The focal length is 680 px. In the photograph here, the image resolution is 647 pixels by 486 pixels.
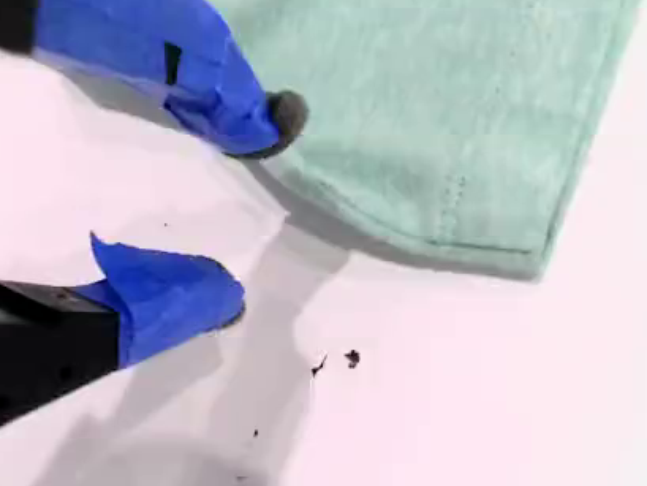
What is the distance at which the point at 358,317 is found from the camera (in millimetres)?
147

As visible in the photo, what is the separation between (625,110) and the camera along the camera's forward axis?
0.144 m

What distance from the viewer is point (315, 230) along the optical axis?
0.520ft

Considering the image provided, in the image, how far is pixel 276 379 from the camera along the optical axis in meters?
0.148

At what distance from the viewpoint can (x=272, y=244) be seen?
6.33 inches

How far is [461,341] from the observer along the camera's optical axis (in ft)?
0.452

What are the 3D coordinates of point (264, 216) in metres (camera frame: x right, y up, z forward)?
(-0.014, 0.007, 0.164)

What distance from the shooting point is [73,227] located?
0.599 ft

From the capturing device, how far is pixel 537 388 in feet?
0.426

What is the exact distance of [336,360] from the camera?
0.476 ft
